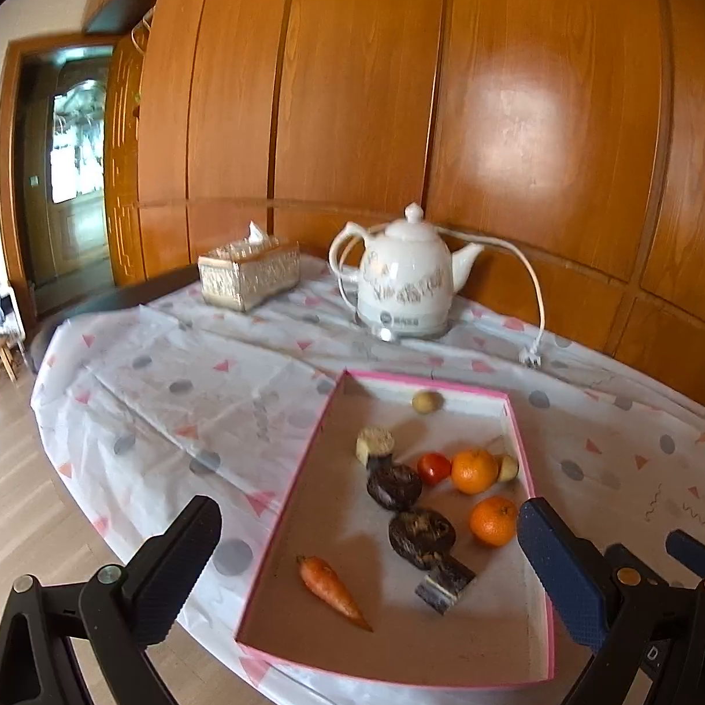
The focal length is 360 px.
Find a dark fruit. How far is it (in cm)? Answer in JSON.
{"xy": [394, 488], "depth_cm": 26.0}
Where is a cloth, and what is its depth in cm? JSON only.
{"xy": [160, 404], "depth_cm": 34.9}
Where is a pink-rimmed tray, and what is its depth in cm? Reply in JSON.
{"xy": [494, 639], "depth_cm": 18.1}
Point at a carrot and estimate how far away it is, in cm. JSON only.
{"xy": [318, 577], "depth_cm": 19.8}
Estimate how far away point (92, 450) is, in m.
0.287
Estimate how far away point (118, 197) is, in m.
1.593
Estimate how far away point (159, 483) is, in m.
0.263
